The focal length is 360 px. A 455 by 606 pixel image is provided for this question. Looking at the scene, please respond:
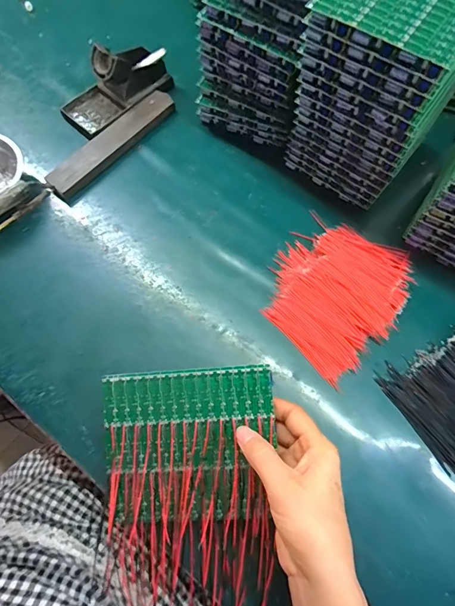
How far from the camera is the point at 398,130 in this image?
0.334m

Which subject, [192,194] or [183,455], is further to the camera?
[192,194]

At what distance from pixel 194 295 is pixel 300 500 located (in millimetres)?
234

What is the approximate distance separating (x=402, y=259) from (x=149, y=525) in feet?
1.246

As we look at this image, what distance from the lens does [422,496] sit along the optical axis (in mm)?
327

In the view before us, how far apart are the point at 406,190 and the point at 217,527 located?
0.563 meters

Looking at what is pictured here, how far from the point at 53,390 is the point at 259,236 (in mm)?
283

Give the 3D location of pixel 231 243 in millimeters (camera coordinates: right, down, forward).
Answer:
(5, -72, 434)

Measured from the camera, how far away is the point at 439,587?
0.994ft

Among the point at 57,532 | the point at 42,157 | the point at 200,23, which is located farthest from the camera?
the point at 42,157

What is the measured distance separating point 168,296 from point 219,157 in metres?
0.208

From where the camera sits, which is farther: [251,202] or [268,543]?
[251,202]

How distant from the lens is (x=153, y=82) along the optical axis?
0.496 metres

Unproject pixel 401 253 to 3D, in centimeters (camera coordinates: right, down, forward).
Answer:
(20.4, -5.8, 42.4)

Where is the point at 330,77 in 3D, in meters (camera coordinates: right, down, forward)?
(0.096, -0.210, 0.334)

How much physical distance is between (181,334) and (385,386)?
216 mm

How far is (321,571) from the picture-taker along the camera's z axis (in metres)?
0.228

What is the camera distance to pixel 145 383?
32.0cm

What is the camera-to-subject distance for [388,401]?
14.14 inches

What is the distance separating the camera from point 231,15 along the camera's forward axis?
14.42 inches

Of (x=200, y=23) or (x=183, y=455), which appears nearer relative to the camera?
(x=183, y=455)

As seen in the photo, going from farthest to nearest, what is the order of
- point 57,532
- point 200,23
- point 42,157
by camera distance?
point 42,157
point 200,23
point 57,532

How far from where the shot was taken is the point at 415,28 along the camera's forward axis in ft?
0.928
